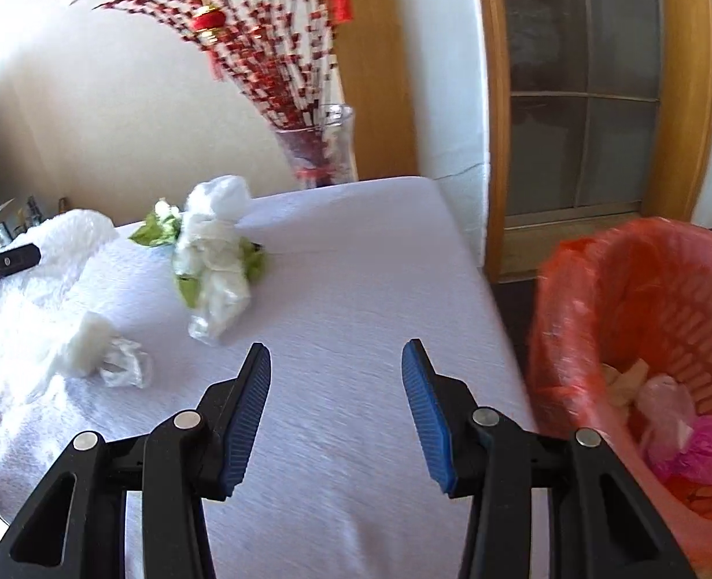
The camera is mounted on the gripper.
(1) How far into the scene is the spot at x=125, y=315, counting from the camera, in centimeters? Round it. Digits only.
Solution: 27
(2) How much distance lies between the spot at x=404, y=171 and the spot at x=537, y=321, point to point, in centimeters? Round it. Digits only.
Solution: 74
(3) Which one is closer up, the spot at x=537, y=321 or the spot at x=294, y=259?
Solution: spot at x=537, y=321
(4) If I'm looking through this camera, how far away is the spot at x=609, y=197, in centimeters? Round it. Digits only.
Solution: 126
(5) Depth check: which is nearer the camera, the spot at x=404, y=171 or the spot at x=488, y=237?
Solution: spot at x=404, y=171
